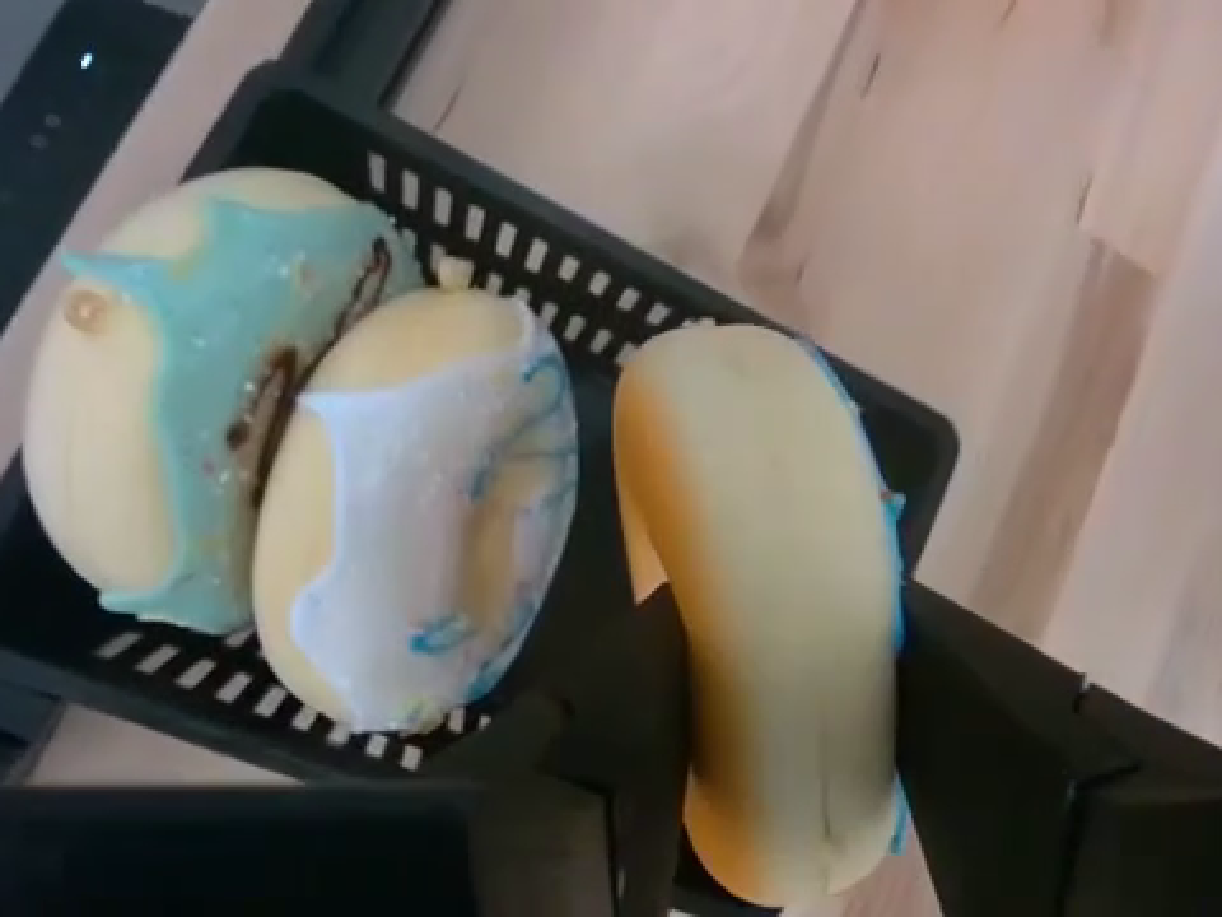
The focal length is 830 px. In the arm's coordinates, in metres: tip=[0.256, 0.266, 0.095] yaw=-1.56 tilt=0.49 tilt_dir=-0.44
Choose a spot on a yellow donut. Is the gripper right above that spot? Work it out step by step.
Yellow donut: at (765, 599)
Where the gripper would land: (794, 611)
Error right in the image: about -0.011 m
Error up in the image: about 0.003 m
Image right, in the arm's axes = (cos(yaw), sin(yaw)) = (cos(-1.56), sin(-1.56)) = (0.011, -1.000)
Image up, in the arm's axes = (-sin(yaw), cos(yaw)) = (1.000, 0.011)
Move = error right * image right + error up * image up = -0.011 * (0.011, -1.000) + 0.003 * (1.000, 0.011) = (0.003, 0.011) m
Goal = tip + move = (0.256, 0.266) + (0.003, 0.011) = (0.259, 0.277) m
Distance to move = sqrt(0.003^2 + 0.011^2) = 0.011 m
Lined up (within 0.02 m)? 0.011 < 0.02, so yes
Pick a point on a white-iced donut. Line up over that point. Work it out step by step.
White-iced donut: at (421, 551)
Where the gripper would land: (794, 611)
Error right in the image: about -0.051 m
Error up in the image: about 0.008 m
Image right, in the arm's axes = (cos(yaw), sin(yaw)) = (cos(-1.56), sin(-1.56)) = (0.011, -1.000)
Image up, in the arm's axes = (-sin(yaw), cos(yaw)) = (1.000, 0.011)
Move = error right * image right + error up * image up = -0.051 * (0.011, -1.000) + 0.008 * (1.000, 0.011) = (0.007, 0.051) m
Goal = tip + move = (0.256, 0.266) + (0.007, 0.051) = (0.263, 0.317) m
Distance to move = sqrt(0.007^2 + 0.051^2) = 0.051 m
Lined up before the move (within 0.02 m)? 0.051 >= 0.02, so no
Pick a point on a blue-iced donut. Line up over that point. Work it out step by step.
Blue-iced donut: at (179, 383)
Where the gripper would land: (794, 611)
Error right in the image: about -0.083 m
Error up in the image: about 0.031 m
Image right, in the arm's axes = (cos(yaw), sin(yaw)) = (cos(-1.56), sin(-1.56)) = (0.011, -1.000)
Image up, in the arm's axes = (-sin(yaw), cos(yaw)) = (1.000, 0.011)
Move = error right * image right + error up * image up = -0.083 * (0.011, -1.000) + 0.031 * (1.000, 0.011) = (0.030, 0.083) m
Goal = tip + move = (0.256, 0.266) + (0.030, 0.083) = (0.286, 0.349) m
Distance to move = sqrt(0.030^2 + 0.083^2) = 0.088 m
Lined up before the move (within 0.02 m)? 0.088 >= 0.02, so no
